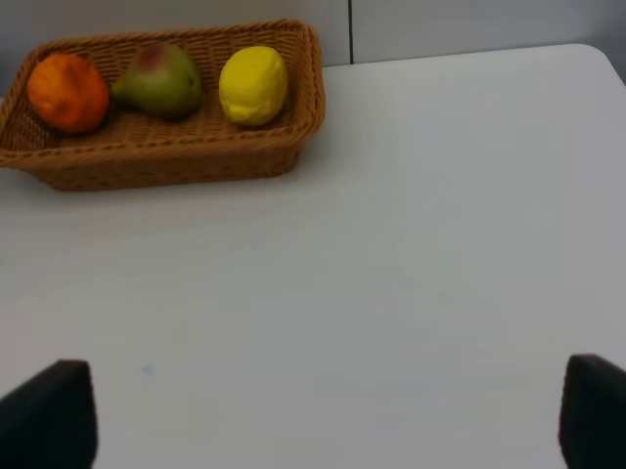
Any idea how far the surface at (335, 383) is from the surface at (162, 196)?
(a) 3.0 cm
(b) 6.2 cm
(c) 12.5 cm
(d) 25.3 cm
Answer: (d) 25.3 cm
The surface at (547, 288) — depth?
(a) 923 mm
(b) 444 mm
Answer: (b) 444 mm
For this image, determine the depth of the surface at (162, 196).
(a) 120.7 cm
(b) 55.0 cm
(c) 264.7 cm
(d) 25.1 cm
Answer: (b) 55.0 cm
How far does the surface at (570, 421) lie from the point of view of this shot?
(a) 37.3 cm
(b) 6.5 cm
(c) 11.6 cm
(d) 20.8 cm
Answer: (c) 11.6 cm
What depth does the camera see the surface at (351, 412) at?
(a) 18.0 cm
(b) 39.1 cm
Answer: (b) 39.1 cm
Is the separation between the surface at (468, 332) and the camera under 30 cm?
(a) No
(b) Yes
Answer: (a) No
